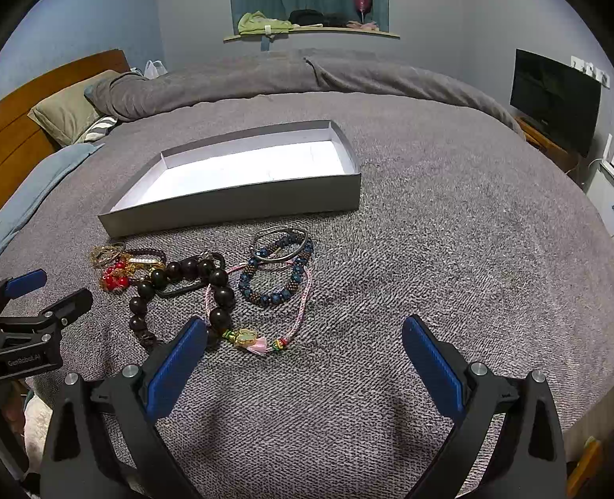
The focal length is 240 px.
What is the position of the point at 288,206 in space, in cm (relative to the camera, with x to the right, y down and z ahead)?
(-1.6, -3.8, 21.2)

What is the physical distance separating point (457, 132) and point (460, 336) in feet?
1.522

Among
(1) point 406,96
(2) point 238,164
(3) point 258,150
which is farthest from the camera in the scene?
(1) point 406,96

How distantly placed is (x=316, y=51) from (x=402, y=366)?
4.635ft

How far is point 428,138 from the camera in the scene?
36.6cm

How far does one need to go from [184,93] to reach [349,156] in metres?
0.847

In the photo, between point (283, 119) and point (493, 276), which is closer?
point (493, 276)

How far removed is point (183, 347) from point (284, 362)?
0.077 m

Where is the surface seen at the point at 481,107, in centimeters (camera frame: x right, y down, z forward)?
(62.1, -50.5, 58.4)

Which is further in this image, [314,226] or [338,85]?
[338,85]

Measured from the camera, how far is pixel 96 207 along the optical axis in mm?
301

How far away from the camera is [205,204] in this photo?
203 millimetres

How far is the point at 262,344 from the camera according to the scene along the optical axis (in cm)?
14.3

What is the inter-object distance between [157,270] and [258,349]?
0.333ft

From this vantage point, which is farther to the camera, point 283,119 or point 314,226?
point 283,119

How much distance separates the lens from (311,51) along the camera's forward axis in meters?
0.980

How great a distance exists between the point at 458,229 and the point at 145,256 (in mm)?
299

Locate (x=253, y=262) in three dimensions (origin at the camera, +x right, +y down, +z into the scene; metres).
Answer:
(-0.041, 0.010, 0.182)

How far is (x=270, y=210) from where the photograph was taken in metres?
0.214

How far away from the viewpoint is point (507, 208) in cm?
21.7

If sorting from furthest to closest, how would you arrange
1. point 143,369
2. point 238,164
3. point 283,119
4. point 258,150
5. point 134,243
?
1. point 283,119
2. point 258,150
3. point 238,164
4. point 134,243
5. point 143,369

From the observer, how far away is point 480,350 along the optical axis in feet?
0.438

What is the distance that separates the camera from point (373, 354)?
0.466 ft
